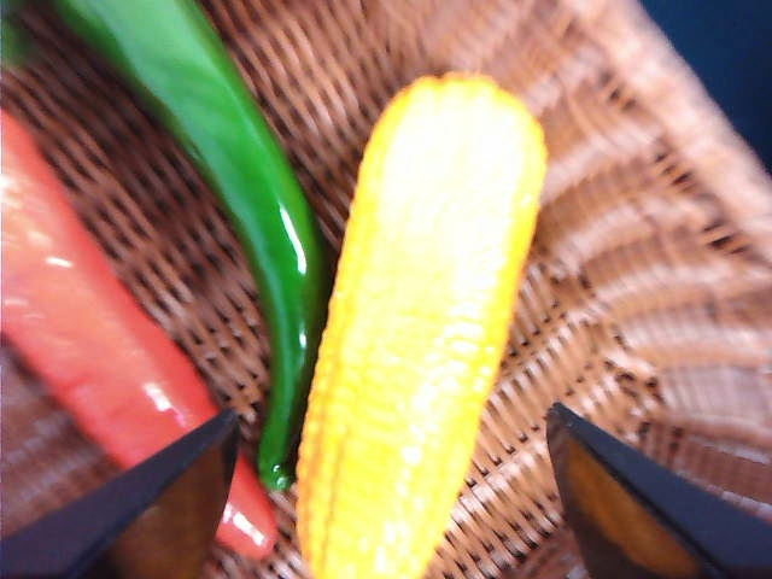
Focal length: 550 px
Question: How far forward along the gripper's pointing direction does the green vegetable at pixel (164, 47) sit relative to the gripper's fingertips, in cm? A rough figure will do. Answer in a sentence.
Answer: The approach-axis offset between the TCP and the green vegetable at pixel (164, 47) is 5 cm.

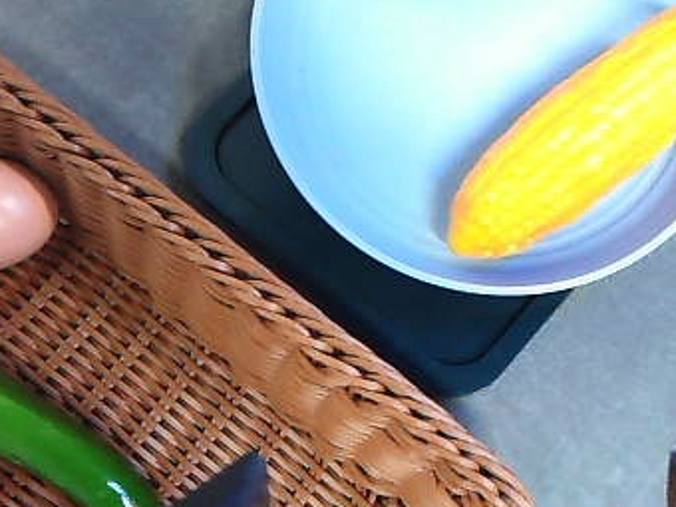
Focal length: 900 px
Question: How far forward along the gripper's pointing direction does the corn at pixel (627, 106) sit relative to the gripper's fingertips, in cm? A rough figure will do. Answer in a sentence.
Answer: The approach-axis offset between the TCP and the corn at pixel (627, 106) is 24 cm.

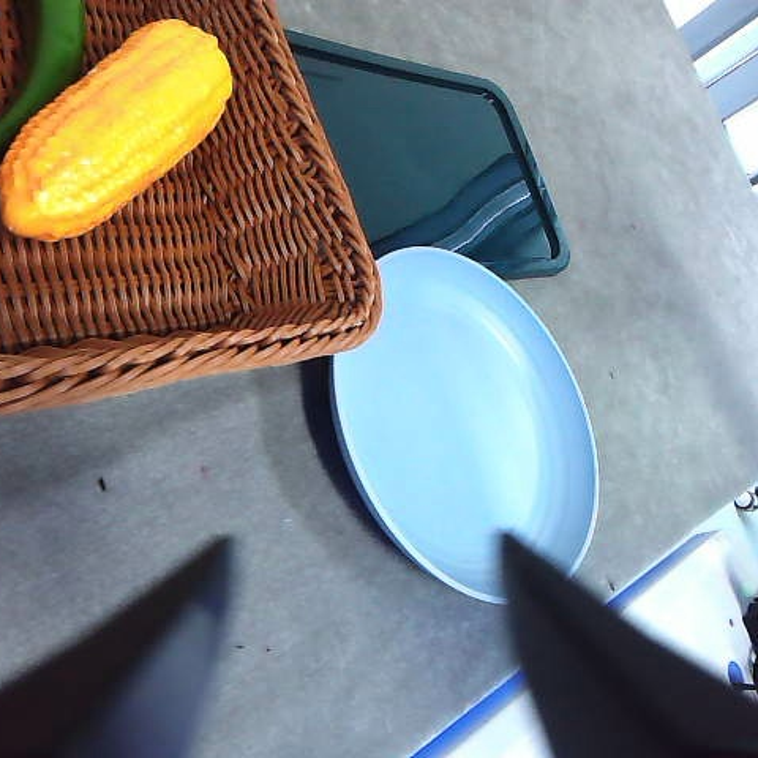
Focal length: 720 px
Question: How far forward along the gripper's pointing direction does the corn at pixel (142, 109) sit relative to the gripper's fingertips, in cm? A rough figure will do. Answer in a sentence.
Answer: The approach-axis offset between the TCP and the corn at pixel (142, 109) is 19 cm.

